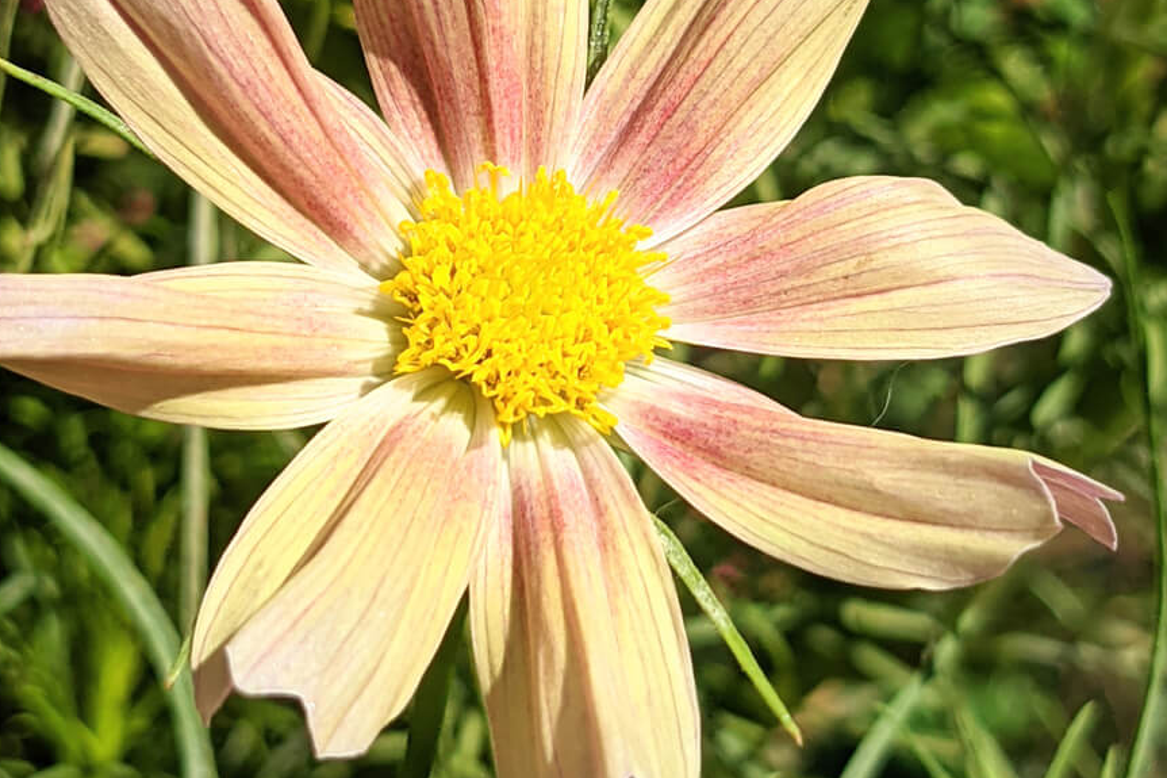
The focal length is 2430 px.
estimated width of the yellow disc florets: 16mm.
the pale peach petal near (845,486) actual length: 28mm.
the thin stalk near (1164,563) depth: 155mm.
